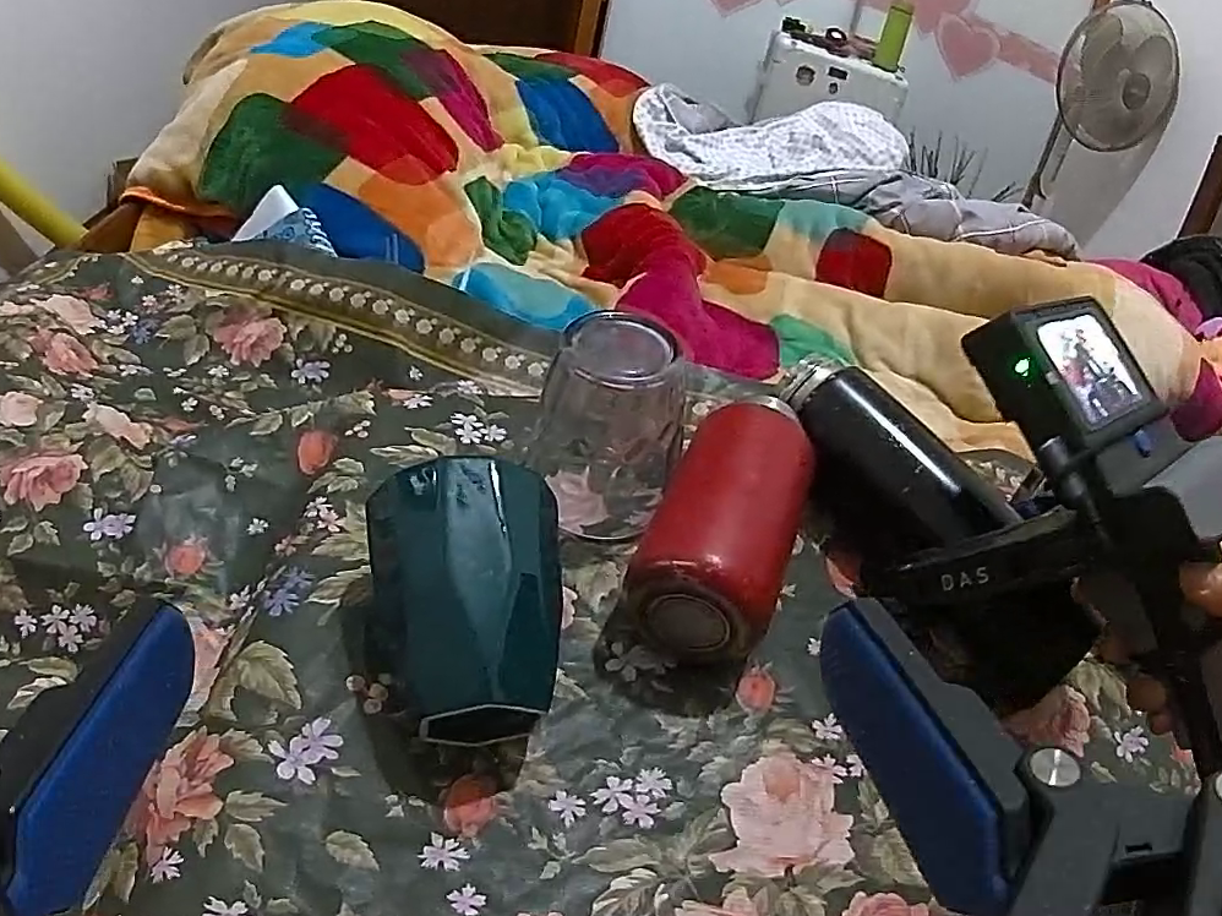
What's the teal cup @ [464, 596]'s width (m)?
Maybe 0.065 meters.
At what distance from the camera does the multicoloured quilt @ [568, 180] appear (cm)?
It's about 84.9 centimeters away.
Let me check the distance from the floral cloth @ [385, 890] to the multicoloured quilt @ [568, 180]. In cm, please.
approx 77.1 centimeters
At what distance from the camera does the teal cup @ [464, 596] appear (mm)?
I'd say 234 millimeters.
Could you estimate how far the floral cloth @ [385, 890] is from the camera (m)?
Approximately 0.204 meters.
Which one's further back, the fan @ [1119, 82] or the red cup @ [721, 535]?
The farther one is the fan.
